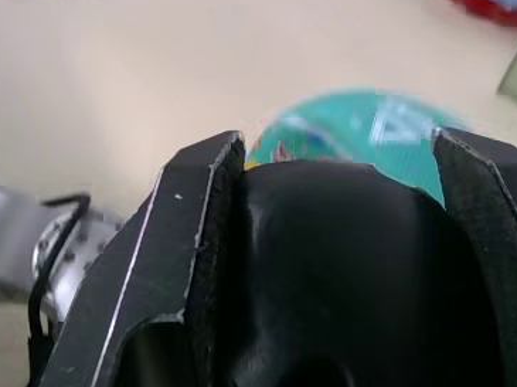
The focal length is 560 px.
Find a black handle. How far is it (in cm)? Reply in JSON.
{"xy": [349, 301], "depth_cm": 6.7}
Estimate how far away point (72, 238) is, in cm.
30.1
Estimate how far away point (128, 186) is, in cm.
45.6
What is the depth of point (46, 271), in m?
0.290
